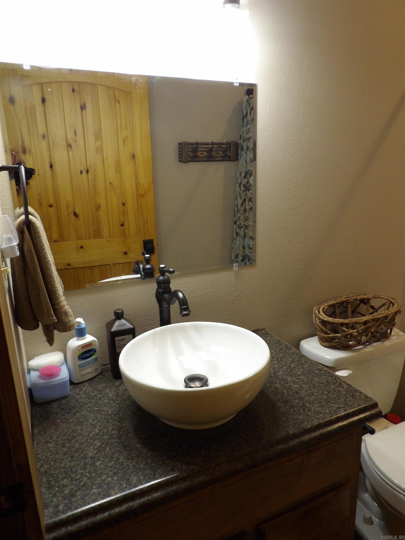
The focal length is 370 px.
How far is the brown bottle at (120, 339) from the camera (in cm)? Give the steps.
Edges: (114, 309), (121, 378)
Real size ~ 21.5 cm
Size in the image = sqrt((121 - 114)**2 + (378 - 309)**2) = 69 px
Distance = focal length * real size / size in the image = 370 * 21.5 / 69 = 115.3 cm
